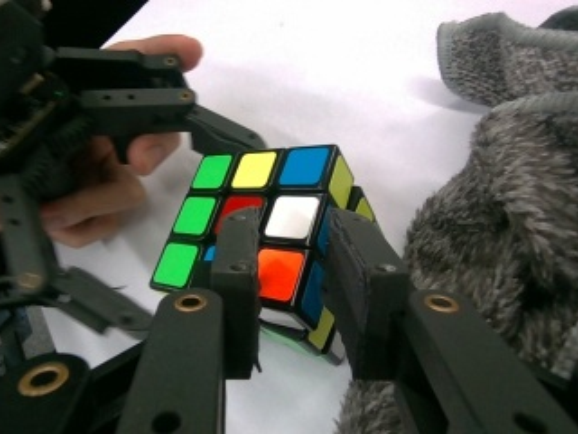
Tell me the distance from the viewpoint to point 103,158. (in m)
0.205 m
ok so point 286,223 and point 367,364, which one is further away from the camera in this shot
point 286,223
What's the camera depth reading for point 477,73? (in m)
0.171 m
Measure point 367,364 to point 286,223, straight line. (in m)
0.049 m
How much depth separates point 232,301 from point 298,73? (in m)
0.176 m
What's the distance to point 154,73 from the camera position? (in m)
0.188 m
